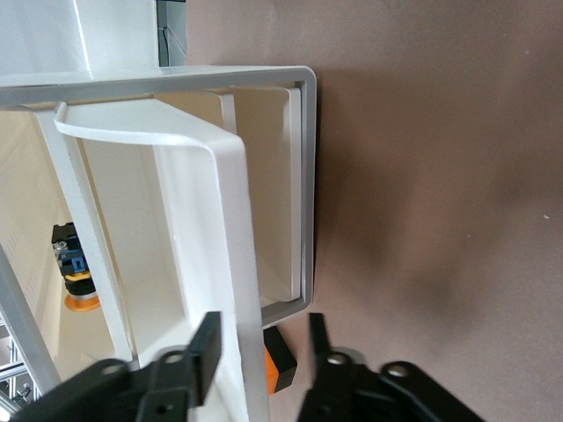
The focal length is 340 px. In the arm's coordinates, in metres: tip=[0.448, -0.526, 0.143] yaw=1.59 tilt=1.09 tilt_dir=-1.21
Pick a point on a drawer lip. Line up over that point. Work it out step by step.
Drawer lip: pixel (230, 264)
Going straight down, the gripper lands at: (262, 343)
Gap right in the image ≈ 0.000 m
Gap up in the image ≈ 0.048 m
Image right, in the arm's axes = (cos(yaw), sin(yaw)) = (cos(1.59), sin(1.59)) = (-0.019, 1.000)
Image up, in the arm's axes = (-sin(yaw), cos(yaw)) = (-1.000, -0.019)
Move = gap right × image right + gap up × image up = 0.000 × (-0.019, 1.000) + 0.048 × (-1.000, -0.019) = (-0.048, -0.001) m
Goal = tip + move = (0.448, -0.526) + (-0.048, -0.001) = (0.400, -0.527) m
Distance to move = √((-0.048)² + (-0.001)²) = 0.048 m
Lined up to begin with (within 0.02 m)? 0.048 ≥ 0.02, so no
